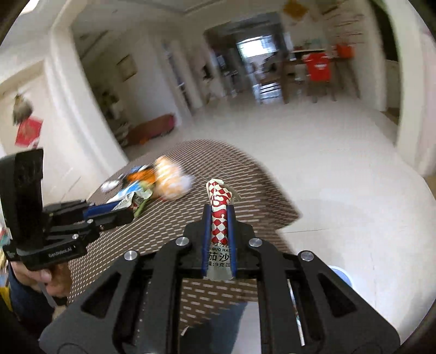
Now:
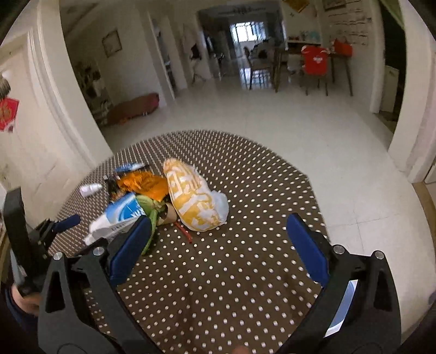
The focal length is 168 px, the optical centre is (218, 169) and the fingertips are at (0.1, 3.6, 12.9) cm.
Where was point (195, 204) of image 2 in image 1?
[167, 180]
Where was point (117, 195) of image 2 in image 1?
[128, 184]
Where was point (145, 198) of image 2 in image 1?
[144, 182]
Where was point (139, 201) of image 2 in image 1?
[141, 184]
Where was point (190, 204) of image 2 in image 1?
[164, 181]
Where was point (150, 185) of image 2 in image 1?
[149, 176]
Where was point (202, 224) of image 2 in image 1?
[171, 193]
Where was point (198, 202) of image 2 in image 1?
[169, 179]
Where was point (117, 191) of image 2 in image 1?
[129, 183]
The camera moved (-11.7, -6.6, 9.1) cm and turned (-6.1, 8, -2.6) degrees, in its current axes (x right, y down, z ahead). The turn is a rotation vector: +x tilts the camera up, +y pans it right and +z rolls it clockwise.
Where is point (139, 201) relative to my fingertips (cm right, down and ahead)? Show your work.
Match in image 1: (141, 184)
Lens distortion: too large to triangulate
Estimated depth ≈ 23.1 cm
Right of the camera ≈ -11.9 cm
Down from the camera ≈ 4.8 cm
Offset = (right, down, depth) − fingertips = (-11.9, 4.8, 23.1) − (0.1, 3.6, 12.9) = (-12.0, 1.2, 10.2) cm
Is that point where the fingertips would close? no
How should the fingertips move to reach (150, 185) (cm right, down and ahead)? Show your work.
Match in image 1: (149, 176)
Lens distortion: too large to triangulate
Estimated depth ≈ 26.4 cm
Right of the camera ≈ -11.5 cm
Down from the camera ≈ 2.7 cm
Offset = (right, down, depth) − fingertips = (-11.5, 2.7, 26.4) − (0.1, 3.6, 12.9) = (-11.6, -0.9, 13.5) cm
Is that point where the fingertips would close? no
